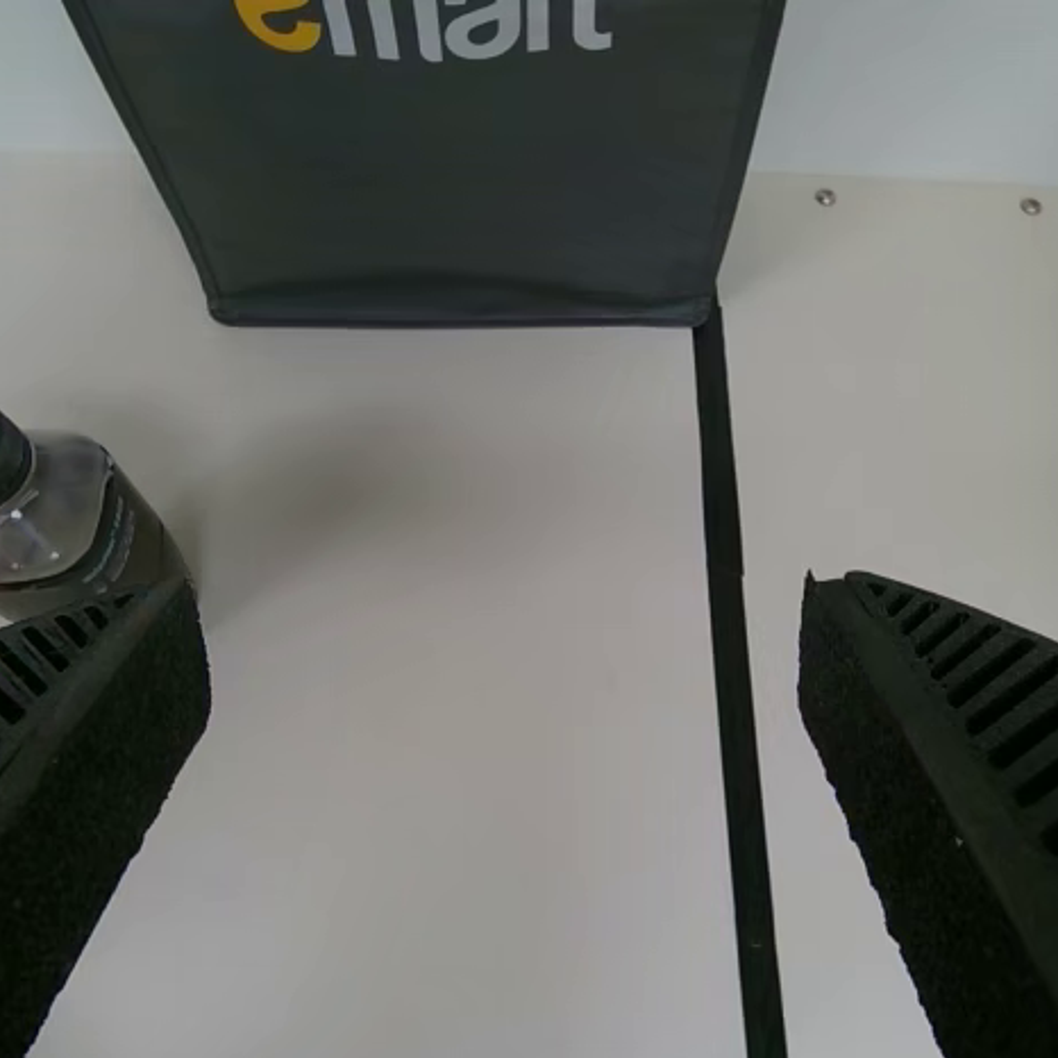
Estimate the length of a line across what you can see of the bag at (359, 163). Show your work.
Real span: about 28.9 cm
Edge pixels: (146, 163), (745, 163)
Span in the image = 745 - 146 = 599 px
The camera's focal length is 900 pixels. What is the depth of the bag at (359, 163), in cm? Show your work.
Depth = focal length * real span / span in the image = 900 * 28.9 / 599 = 43.4 cm
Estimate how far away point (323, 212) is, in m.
0.448
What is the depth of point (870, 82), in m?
0.532
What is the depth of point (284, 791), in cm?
41.4
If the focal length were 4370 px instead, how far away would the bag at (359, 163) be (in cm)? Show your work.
Depth = focal length * real span / span in the image = 4370 * 28.9 / 599 = 210.8 cm
